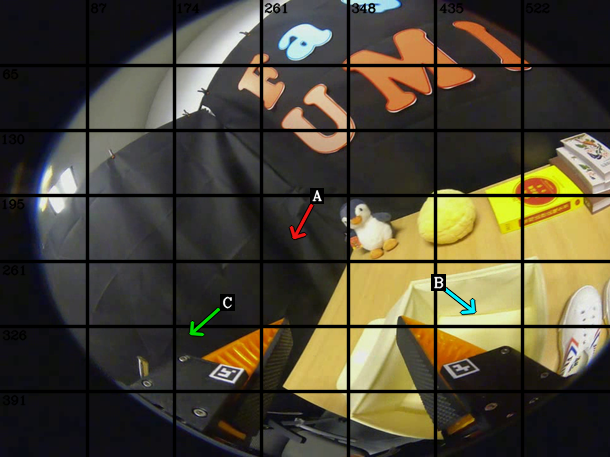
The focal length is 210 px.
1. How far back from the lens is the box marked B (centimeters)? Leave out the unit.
24.3
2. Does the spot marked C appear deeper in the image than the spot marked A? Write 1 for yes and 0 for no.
0
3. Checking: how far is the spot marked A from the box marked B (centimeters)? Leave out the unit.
91.7
